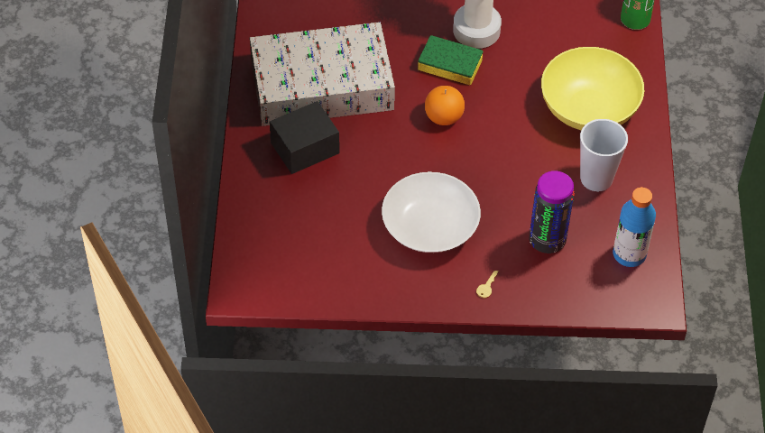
The camera is separated from the bottle at 635,229 by 2.78m.
Measured in 3D, the distance from the spot at 669,98 to the spot at 257,59 is 1.20m.
The 3D distance between the bowl at 592,87 and the bottle at 635,229 comes to 0.38m.
